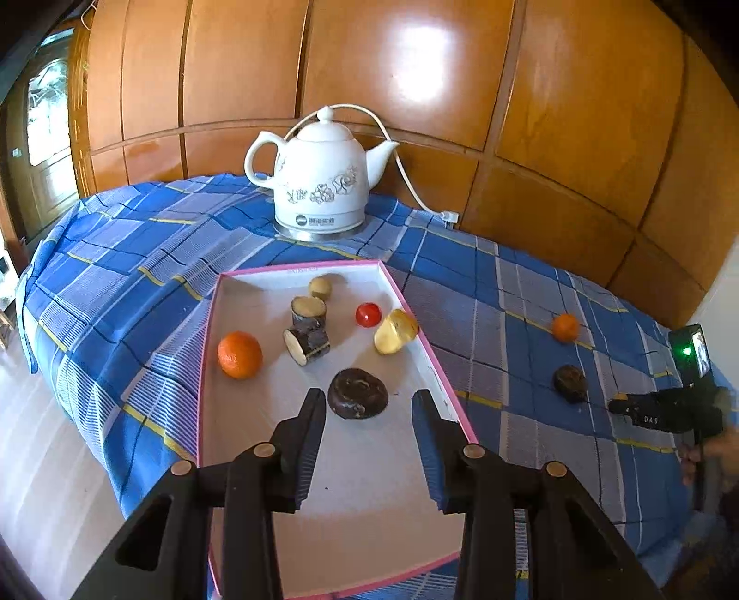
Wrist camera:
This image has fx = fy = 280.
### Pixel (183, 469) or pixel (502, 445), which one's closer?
Pixel (183, 469) is the nearer one.

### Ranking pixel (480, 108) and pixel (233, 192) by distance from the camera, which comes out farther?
Pixel (233, 192), it's more distant.

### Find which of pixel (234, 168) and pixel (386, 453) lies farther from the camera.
Pixel (234, 168).

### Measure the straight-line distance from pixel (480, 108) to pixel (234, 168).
approx 57.9 centimeters

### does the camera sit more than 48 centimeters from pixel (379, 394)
No

